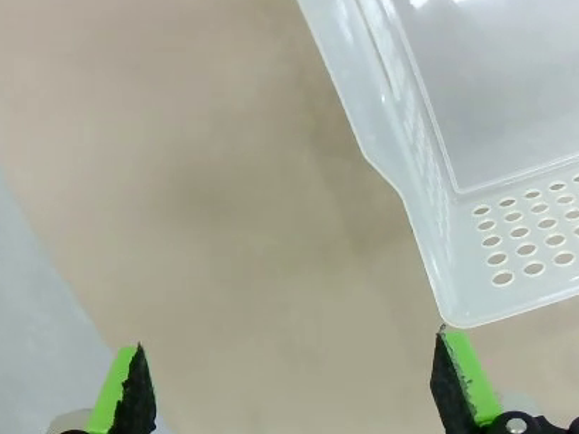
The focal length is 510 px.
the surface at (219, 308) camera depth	28 cm.
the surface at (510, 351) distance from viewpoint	28 cm.
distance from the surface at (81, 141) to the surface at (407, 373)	22 cm.
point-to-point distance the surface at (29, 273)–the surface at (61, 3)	132 cm.
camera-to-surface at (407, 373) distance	29 cm.
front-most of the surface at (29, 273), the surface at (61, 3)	The surface at (61, 3).
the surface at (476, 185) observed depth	23 cm.
